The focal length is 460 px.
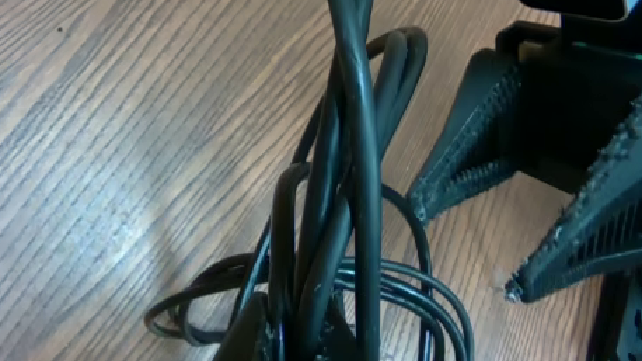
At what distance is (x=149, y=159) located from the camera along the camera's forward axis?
0.30 meters

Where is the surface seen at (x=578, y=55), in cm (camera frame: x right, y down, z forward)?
(10.3, -5.0, 18.3)

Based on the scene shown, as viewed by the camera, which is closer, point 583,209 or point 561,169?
point 583,209

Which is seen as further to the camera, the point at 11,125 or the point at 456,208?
the point at 456,208

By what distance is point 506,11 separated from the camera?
0.48 meters

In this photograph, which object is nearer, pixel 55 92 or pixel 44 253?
pixel 44 253

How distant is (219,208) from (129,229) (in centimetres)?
5.8

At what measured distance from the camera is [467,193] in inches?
7.93

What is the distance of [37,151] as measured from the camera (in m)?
0.27

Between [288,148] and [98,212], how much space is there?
136 millimetres

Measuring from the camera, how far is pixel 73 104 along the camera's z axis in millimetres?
284

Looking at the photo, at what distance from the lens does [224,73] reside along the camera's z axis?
33.3cm

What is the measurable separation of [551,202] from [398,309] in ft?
0.65

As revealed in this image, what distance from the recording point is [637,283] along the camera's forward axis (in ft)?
1.36

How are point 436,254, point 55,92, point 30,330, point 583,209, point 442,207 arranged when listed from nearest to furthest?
1. point 583,209
2. point 442,207
3. point 30,330
4. point 55,92
5. point 436,254

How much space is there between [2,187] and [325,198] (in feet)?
0.85

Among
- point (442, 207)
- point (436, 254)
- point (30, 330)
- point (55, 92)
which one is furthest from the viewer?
point (436, 254)

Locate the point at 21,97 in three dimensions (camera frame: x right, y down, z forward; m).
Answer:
(-0.187, -0.051, 0.272)

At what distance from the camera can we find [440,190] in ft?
0.61

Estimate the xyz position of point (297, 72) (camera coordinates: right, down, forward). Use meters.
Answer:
(-0.019, -0.086, 0.359)

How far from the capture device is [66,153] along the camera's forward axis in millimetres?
276

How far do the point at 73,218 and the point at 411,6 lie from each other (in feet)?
1.12

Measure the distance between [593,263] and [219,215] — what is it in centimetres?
21.8
